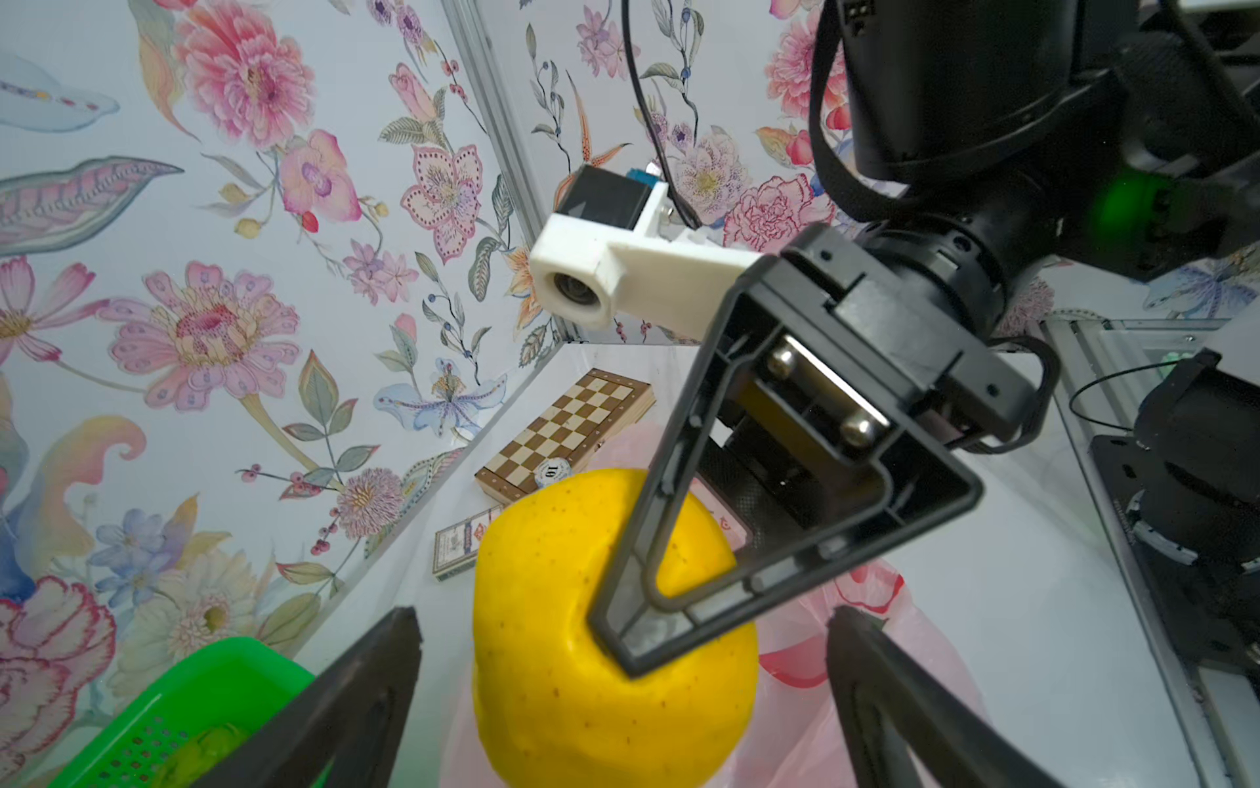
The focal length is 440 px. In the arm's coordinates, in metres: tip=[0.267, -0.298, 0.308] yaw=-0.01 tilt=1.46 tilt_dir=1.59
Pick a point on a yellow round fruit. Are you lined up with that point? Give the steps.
Yellow round fruit: at (585, 669)
Spot straight below the gripper: (619, 638)
Offset right in the picture ≈ -0.006 m
Offset up in the picture ≈ -0.006 m
Picture right, in the arm's axes = (cos(yaw), sin(yaw)) = (cos(-0.01), sin(-0.01)) = (1.000, -0.010)
Picture up, in the arm's axes = (-sin(yaw), cos(yaw)) = (0.010, 1.000)
Move = offset right × picture right + offset up × picture up = -0.006 × (1.000, -0.010) + (-0.006) × (0.010, 1.000) = (-0.006, -0.006) m
Goal = tip + move = (0.267, -0.298) + (-0.006, -0.006) = (0.261, -0.304) m
Distance to move = √((-0.006)² + (-0.006)²) = 0.008 m
Lined up (within 0.02 m)? 0.008 < 0.02, so yes
